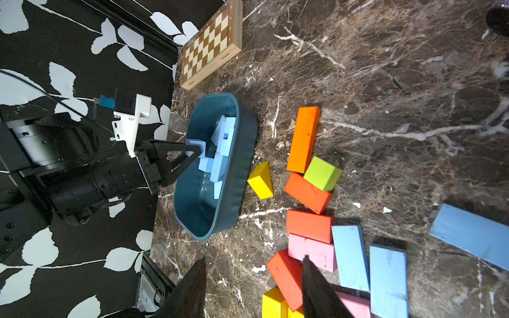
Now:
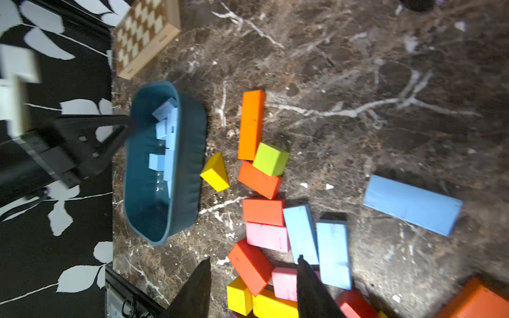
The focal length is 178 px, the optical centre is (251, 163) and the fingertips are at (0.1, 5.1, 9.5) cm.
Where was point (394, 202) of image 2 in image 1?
[471, 237]
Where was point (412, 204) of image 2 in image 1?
[497, 244]
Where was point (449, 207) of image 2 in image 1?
out of view
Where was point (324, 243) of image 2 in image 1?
[378, 270]
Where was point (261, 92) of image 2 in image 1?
[317, 109]
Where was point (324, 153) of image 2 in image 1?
[384, 174]
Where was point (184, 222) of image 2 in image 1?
[225, 224]
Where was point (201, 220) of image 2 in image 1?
[240, 224]
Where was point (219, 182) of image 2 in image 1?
[264, 190]
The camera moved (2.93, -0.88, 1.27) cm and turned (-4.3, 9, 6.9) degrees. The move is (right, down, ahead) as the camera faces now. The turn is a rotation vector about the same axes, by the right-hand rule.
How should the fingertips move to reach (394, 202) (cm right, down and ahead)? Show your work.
In image 1: (471, 237)
Lens distortion: small
With the camera's turn undone = (471, 237) rotated by (4.3, -9, -6.9) degrees = (413, 191)
Shift in x = 413 − 394 = 19 px
Pixels from centre = 413 − 251 = 162 px
Depth = (focal length × move right − pixels from centre × move ahead) ÷ shift = (178 × 2.93 − 162 × 1.27) ÷ 19 = (521.54 − 205.74) ÷ 19 = 315.8 ÷ 19 = 16.6 cm
Right of the camera ≈ 13.3 cm
Down from the camera ≈ 3.4 cm
From the fingertips = (right, down, depth) − fingertips = (13.3, 3.4, 16.6) − (0.1, 5.1, 9.5) = (13.2, -1.7, 7.1) cm
If I closed now, would that point be between the fingertips? no
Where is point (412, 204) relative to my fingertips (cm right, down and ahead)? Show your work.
In image 1: (497, 244)
Lens distortion: small
With the camera's turn undone = (497, 244) rotated by (4.3, -9, -6.9) degrees = (431, 194)
Shift in x = 431 − 412 = 19 px
Pixels from centre = 431 − 251 = 180 px
Depth = (focal length × move right − pixels from centre × move ahead) ÷ shift = (178 × 2.93 − 180 × 1.27) ÷ 19 = (521.54 − 228.6) ÷ 19 = 292.94 ÷ 19 = 15.4 cm
Right of the camera ≈ 13.9 cm
Down from the camera ≈ 3.3 cm
From the fingertips = (right, down, depth) − fingertips = (13.9, 3.3, 15.4) − (0.1, 5.1, 9.5) = (13.8, -1.8, 5.9) cm
If I closed now, would that point be between the fingertips? no
